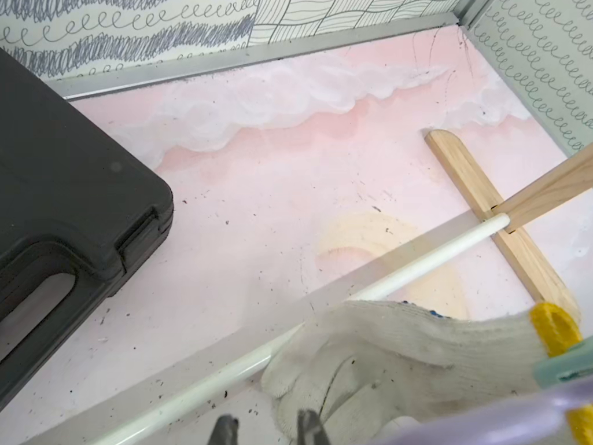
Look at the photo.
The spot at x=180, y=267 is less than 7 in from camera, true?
Nope
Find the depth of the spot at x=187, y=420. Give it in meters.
It's roughly 0.252 m from the lens.
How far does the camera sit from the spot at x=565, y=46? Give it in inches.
Estimated at 22.2 in.
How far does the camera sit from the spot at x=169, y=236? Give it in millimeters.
Maybe 301 mm.
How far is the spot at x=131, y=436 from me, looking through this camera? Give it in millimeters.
218 mm.
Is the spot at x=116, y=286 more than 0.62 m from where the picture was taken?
Nope
